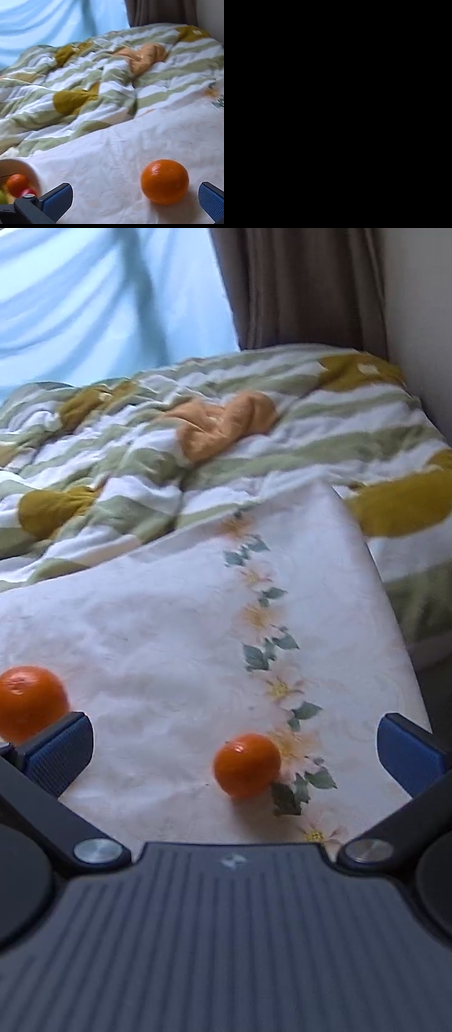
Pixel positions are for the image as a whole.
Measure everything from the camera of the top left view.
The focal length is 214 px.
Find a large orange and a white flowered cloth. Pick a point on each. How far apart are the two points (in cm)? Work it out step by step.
Large orange: at (164, 181), depth ≈ 23.3 cm
White flowered cloth: at (150, 137), depth ≈ 33.1 cm
Offset across the image ≈ 5.0 cm
Depth offset = 33.1 - 23.3 = 9.8 cm
Distance = sqrt(offset across the image^2 + depth offset^2) = sqrt(5.0^2 + 9.8^2) = 11.0 cm
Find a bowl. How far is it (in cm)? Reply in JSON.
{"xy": [21, 166], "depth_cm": 28.9}
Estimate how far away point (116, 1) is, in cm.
124.1
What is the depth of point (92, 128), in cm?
54.0
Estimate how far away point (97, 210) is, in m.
0.260
